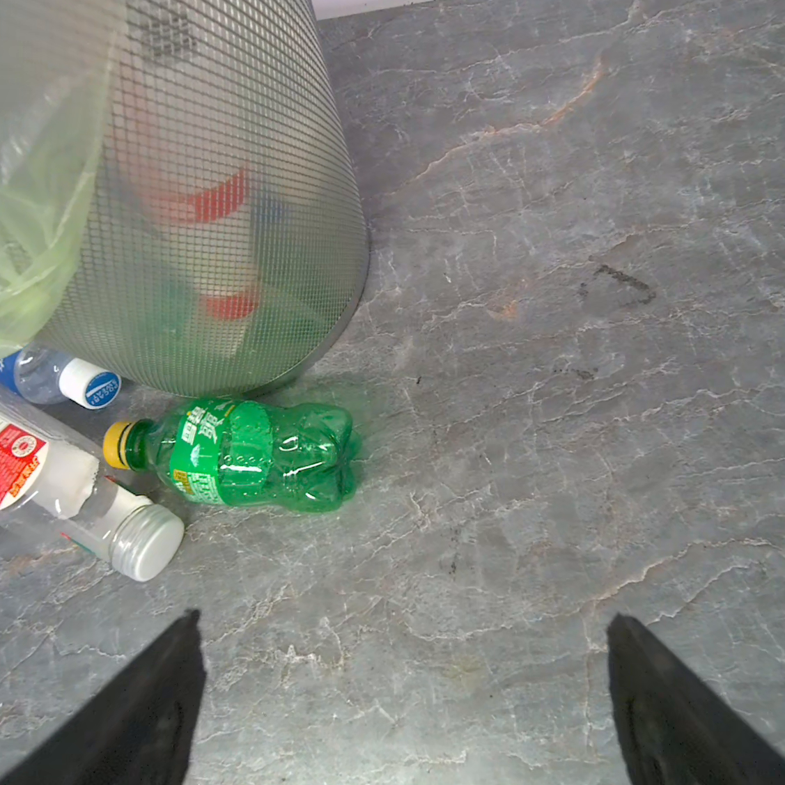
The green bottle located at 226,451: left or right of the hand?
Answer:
left
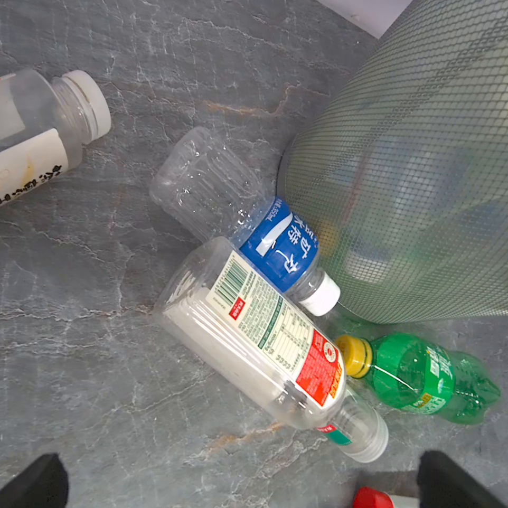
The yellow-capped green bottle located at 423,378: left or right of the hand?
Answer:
right
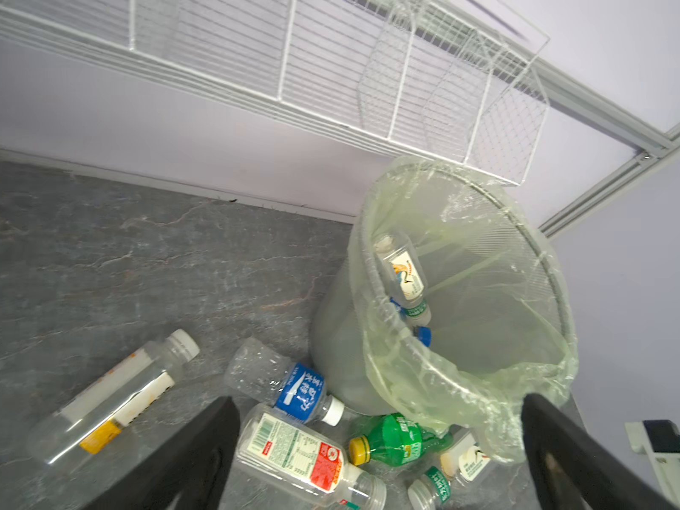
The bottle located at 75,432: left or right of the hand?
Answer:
left
